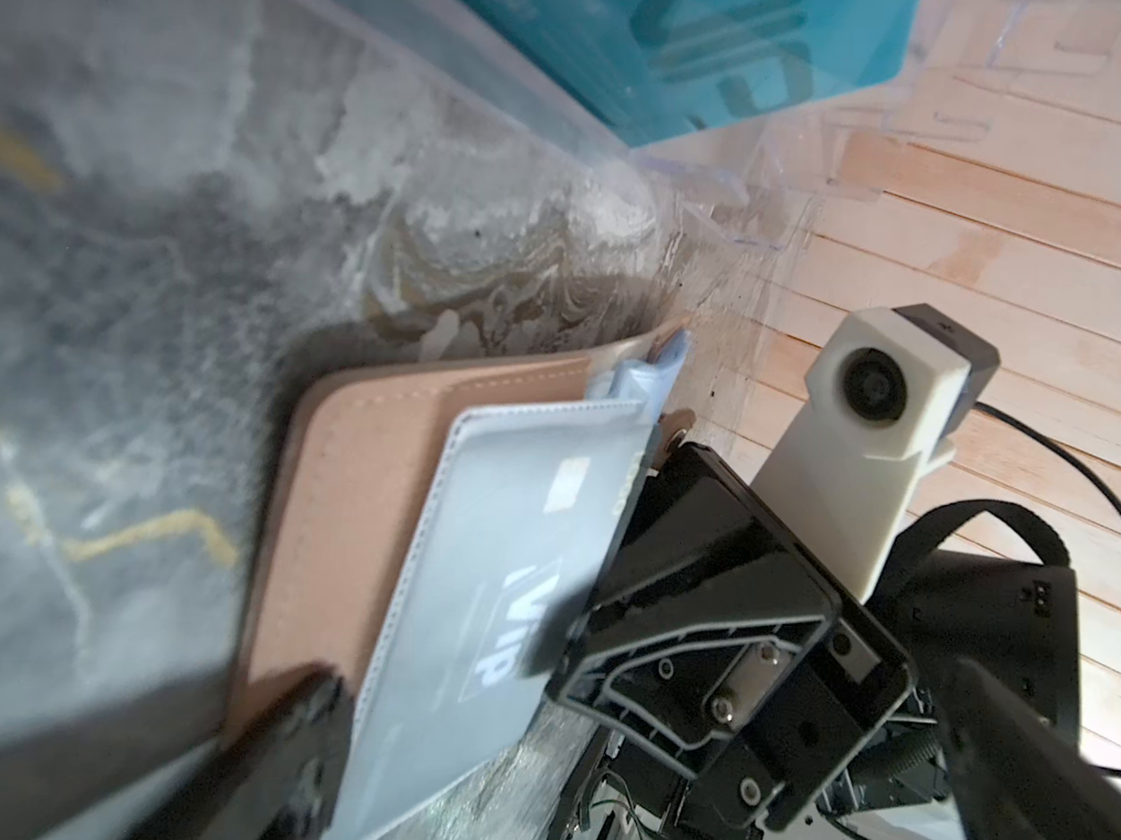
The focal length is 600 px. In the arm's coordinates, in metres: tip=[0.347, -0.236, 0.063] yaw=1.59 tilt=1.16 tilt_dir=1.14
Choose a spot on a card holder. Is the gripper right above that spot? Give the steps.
Card holder: at (356, 471)
Going straight down, the gripper lands at: (439, 578)
Offset right in the image ~ 0.000 m
Offset up in the image ~ 0.033 m
Image right, in the arm's axes = (cos(yaw), sin(yaw)) = (cos(1.59), sin(1.59)) = (-0.019, 1.000)
Image up, in the arm's axes = (-sin(yaw), cos(yaw)) = (-1.000, -0.019)
Move = offset right * image right + offset up * image up = 0.000 * (-0.019, 1.000) + 0.033 * (-1.000, -0.019) = (-0.033, -0.001) m
Goal = tip + move = (0.347, -0.236) + (-0.033, -0.001) = (0.314, -0.237) m
Distance to move = sqrt((-0.033)**2 + (-0.001)**2) = 0.033 m
Lined up (within 0.02 m)? 0.033 >= 0.02, so no
